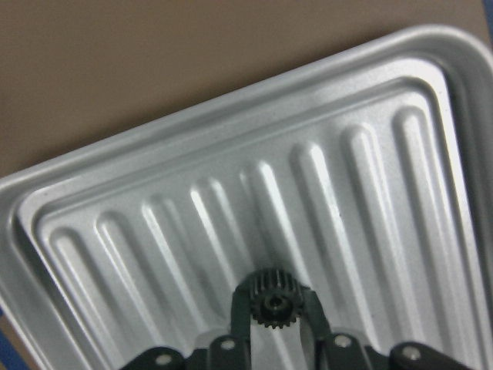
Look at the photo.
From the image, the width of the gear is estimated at 2.1 cm.
